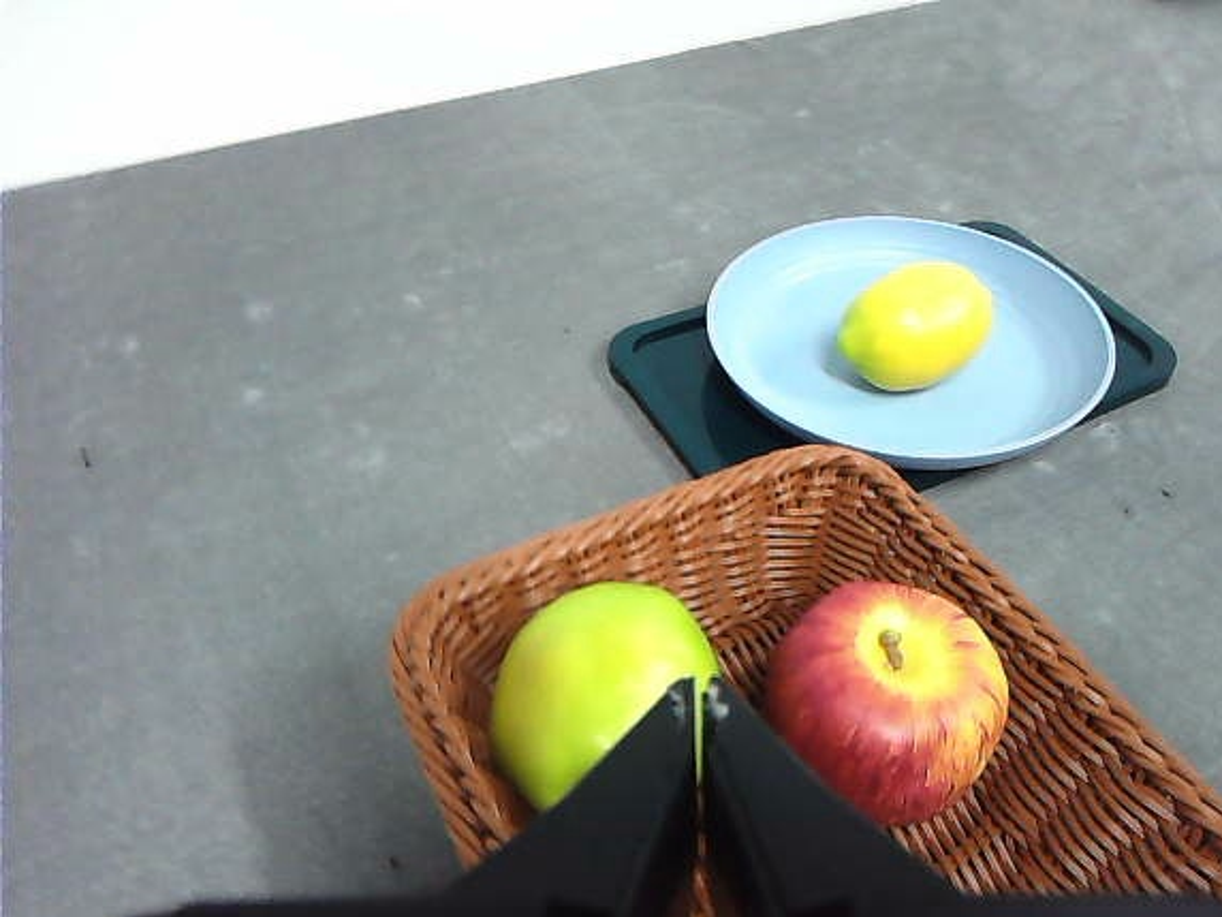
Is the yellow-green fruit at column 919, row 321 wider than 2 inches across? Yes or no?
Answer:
yes
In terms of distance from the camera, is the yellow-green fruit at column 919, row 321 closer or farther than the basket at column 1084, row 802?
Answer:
farther
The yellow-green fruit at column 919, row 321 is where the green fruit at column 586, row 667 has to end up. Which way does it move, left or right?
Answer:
right
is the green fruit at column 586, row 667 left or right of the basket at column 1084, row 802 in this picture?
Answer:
left
